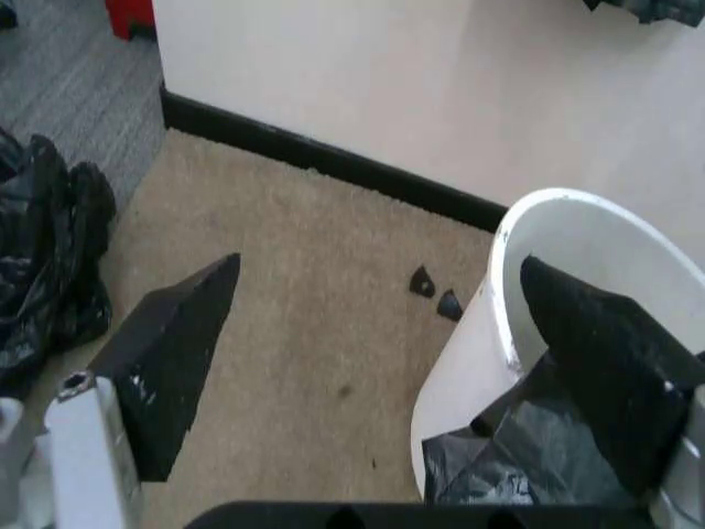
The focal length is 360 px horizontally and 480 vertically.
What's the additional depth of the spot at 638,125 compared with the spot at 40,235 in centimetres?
Something like 19.4 centimetres.
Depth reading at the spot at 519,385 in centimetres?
It's roughly 21.9 centimetres from the lens.
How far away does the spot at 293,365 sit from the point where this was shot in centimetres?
Looks like 49.7 centimetres.
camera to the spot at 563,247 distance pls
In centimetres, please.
I'd say 38.9 centimetres.
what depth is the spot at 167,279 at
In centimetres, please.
Close to 50.4 centimetres.
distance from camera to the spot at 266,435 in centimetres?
44.2 centimetres, roughly.
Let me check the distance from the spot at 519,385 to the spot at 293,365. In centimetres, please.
Around 33.8 centimetres, point to point.
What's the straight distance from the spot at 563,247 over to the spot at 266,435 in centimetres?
38.6 centimetres
